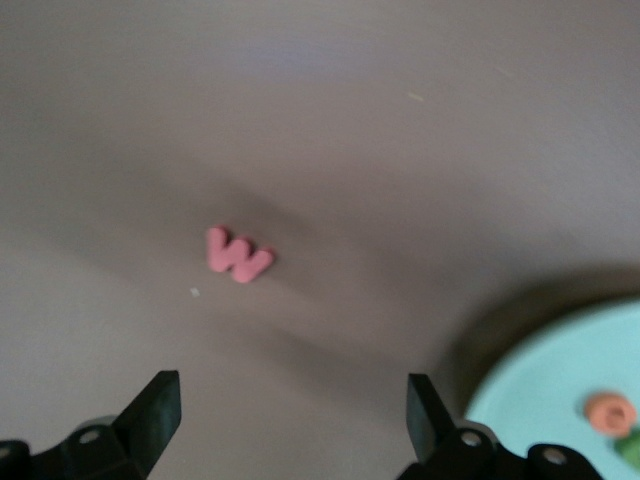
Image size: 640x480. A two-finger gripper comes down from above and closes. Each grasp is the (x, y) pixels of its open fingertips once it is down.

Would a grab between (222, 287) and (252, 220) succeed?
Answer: Yes

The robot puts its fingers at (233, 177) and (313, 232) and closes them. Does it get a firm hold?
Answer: No

